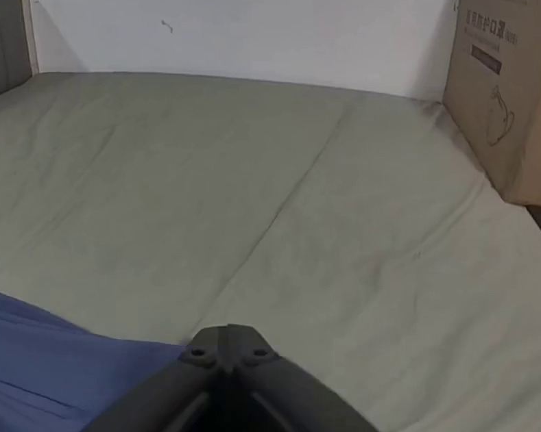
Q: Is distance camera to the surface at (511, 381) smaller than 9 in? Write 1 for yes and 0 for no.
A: 0
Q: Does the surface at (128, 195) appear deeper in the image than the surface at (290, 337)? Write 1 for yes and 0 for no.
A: 1
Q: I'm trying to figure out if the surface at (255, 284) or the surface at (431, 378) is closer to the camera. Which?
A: surface at (431, 378)
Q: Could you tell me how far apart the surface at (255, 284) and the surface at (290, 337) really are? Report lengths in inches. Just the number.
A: 3.5
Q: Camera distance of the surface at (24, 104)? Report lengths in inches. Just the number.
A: 38.0
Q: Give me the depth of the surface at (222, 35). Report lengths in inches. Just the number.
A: 45.8
